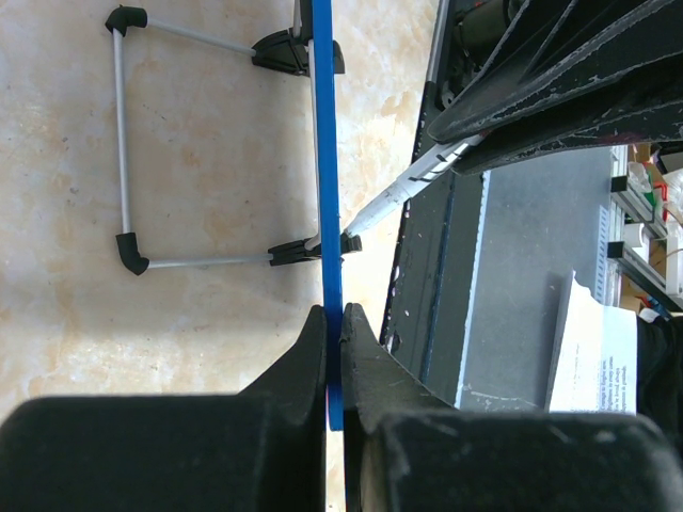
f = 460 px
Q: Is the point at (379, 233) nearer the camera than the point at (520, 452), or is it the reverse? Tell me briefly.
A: It's the point at (520, 452).
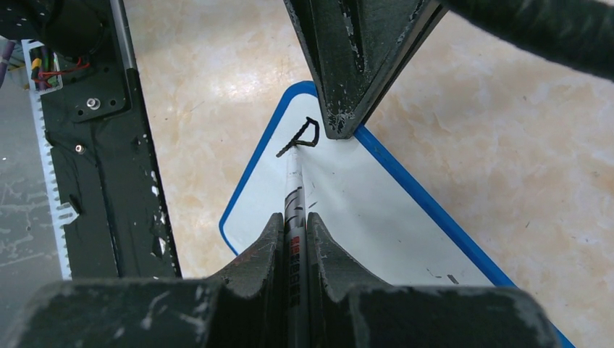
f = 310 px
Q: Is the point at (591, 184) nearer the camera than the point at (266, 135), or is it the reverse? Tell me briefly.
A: It's the point at (266, 135).
